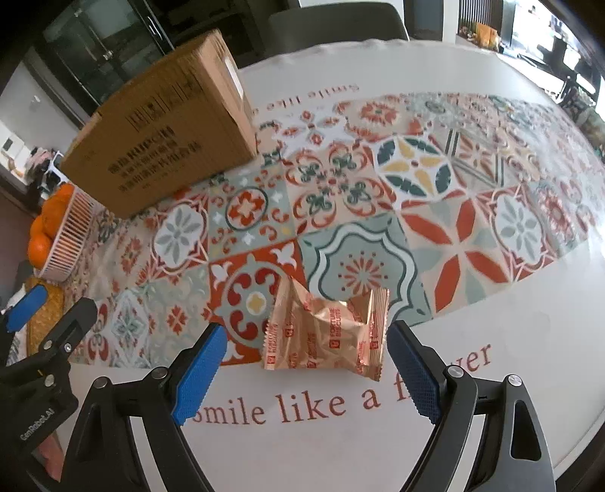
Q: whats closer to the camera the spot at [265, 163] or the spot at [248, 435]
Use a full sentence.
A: Of the spot at [248, 435] and the spot at [265, 163], the one nearer the lens is the spot at [248, 435].
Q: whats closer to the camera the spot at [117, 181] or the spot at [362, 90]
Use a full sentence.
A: Of the spot at [362, 90] and the spot at [117, 181], the one nearer the lens is the spot at [117, 181].
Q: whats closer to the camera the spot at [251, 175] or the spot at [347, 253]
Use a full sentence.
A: Of the spot at [347, 253] and the spot at [251, 175], the one nearer the lens is the spot at [347, 253].
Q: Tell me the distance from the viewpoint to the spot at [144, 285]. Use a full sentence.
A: Measured from the camera, the spot at [144, 285] is 232 millimeters away.
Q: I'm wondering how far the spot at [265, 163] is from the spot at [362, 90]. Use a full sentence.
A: The real-world distance between the spot at [362, 90] and the spot at [265, 163] is approximately 195 millimeters.
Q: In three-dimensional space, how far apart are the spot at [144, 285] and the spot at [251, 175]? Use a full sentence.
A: The direct distance between the spot at [144, 285] and the spot at [251, 175] works out to 184 millimeters.
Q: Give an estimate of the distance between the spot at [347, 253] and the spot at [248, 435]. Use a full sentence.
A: Taking depth into account, the spot at [347, 253] and the spot at [248, 435] are 183 millimeters apart.
